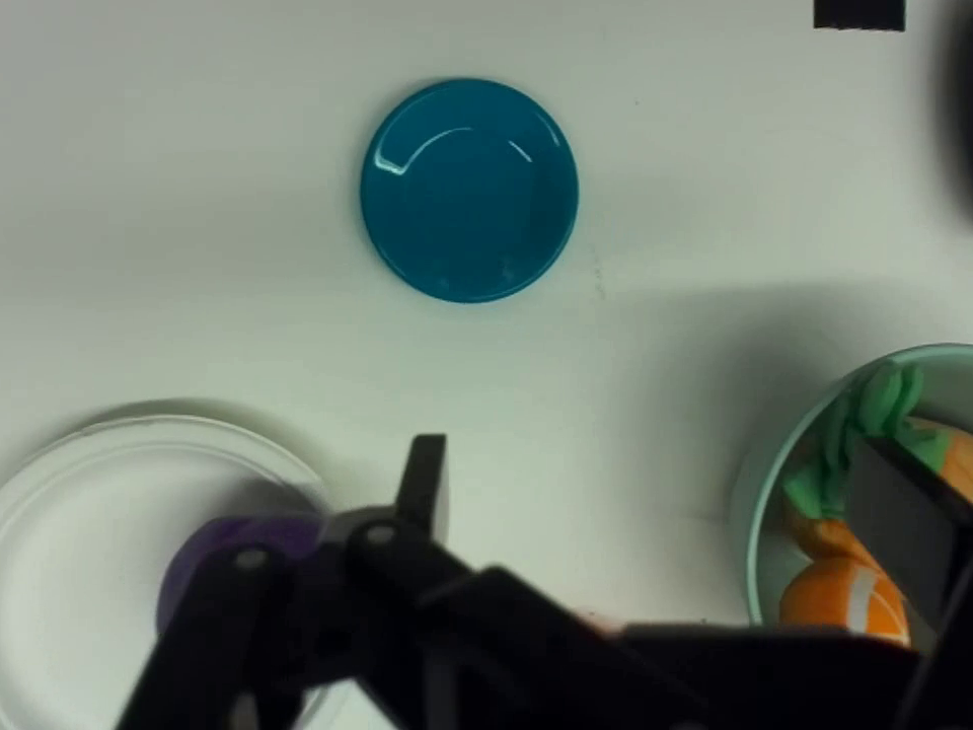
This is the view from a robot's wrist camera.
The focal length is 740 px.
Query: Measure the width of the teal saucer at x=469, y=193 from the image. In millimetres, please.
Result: 101 millimetres
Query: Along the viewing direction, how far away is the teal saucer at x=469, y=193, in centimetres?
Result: 34.4 centimetres
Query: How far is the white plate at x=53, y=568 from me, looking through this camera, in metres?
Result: 0.328 metres
